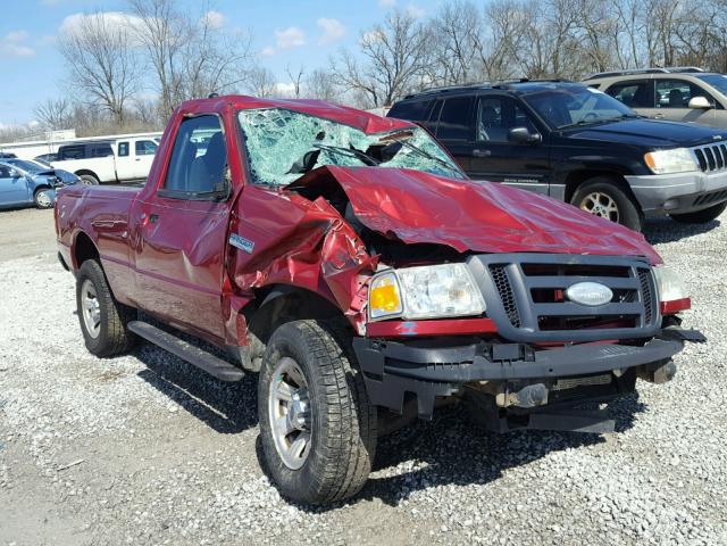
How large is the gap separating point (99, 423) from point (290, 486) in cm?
191

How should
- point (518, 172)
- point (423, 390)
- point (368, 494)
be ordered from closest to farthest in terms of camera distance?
1. point (423, 390)
2. point (368, 494)
3. point (518, 172)

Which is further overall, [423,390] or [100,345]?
[100,345]

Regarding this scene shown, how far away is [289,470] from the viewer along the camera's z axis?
334 centimetres

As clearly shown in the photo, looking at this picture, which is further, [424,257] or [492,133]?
[492,133]

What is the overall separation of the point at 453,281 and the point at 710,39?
148 ft

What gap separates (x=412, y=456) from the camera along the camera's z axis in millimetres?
3779

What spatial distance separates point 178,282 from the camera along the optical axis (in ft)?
14.3

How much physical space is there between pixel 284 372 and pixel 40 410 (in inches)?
95.7

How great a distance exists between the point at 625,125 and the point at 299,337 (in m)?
6.62

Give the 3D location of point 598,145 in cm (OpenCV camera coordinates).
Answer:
(268, -146, 809)

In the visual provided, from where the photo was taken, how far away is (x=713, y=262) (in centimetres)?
760

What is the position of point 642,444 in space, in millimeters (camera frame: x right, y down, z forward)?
(1483, 909, 3768)

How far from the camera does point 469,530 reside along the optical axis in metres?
3.08

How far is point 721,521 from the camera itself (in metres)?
3.04

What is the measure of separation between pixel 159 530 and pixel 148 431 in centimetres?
122

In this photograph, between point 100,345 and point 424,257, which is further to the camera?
point 100,345

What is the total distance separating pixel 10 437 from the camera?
4.48m

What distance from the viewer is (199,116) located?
4.61 m

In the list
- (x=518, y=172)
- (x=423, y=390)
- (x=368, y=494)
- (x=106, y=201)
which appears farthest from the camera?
(x=518, y=172)

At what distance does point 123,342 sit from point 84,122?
59.7 meters

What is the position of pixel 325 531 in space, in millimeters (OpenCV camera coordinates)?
(-170, 1156, 3168)

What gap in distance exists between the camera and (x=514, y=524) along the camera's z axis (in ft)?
10.2
